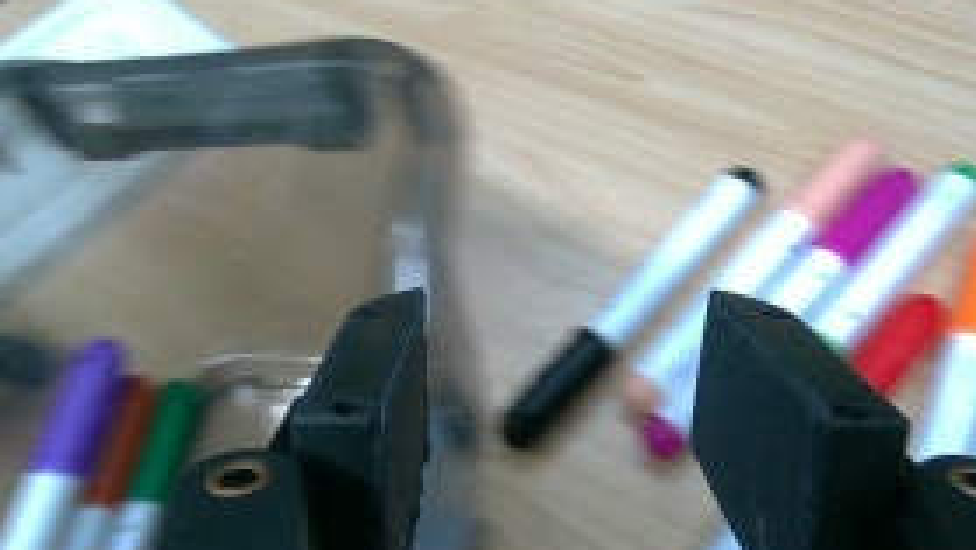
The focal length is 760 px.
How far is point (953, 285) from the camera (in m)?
0.251
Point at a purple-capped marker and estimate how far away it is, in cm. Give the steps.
Position in the image: (61, 467)
Opposite edges: (29, 466), (81, 485)
Size in the image = √((81 − 29)² + (485 − 466)²) = 55 px
Actual size ≈ 1.6 cm
Distance = focal length × actual size / size in the image = 760 × 1.6 / 55 = 22.1 cm
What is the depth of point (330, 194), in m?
0.335
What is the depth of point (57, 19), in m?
0.442
